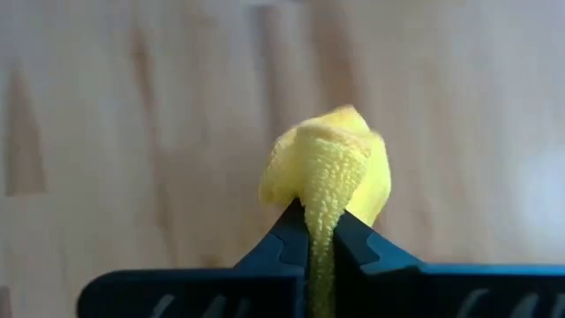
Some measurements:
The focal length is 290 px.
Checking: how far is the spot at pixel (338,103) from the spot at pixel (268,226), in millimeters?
The distance is about 120 mm.

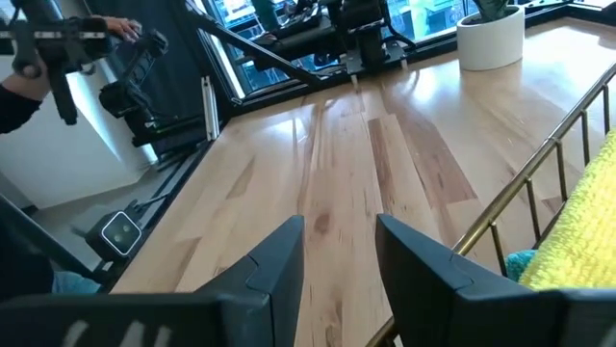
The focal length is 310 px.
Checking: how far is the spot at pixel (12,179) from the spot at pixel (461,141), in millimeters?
The distance is about 3182 mm.

